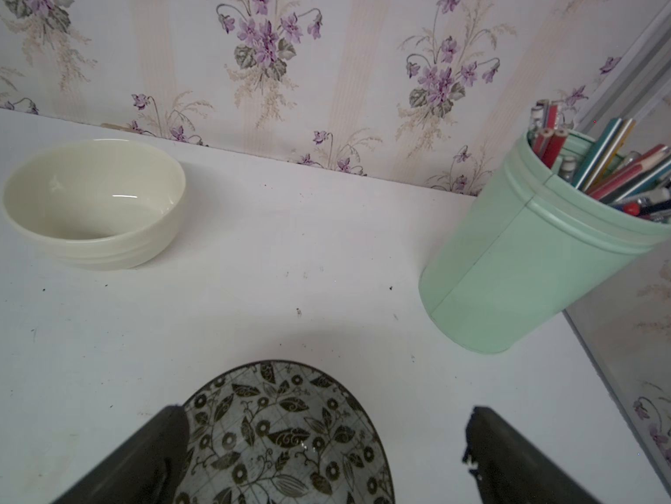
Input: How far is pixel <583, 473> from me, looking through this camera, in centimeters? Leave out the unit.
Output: 23.3
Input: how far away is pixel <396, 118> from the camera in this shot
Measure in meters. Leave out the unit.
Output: 0.403
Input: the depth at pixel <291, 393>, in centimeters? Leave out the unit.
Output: 18.1
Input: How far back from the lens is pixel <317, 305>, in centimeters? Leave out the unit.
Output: 26.6
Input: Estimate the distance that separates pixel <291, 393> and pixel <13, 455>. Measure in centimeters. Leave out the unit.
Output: 15.6
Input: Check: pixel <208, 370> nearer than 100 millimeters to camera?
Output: no
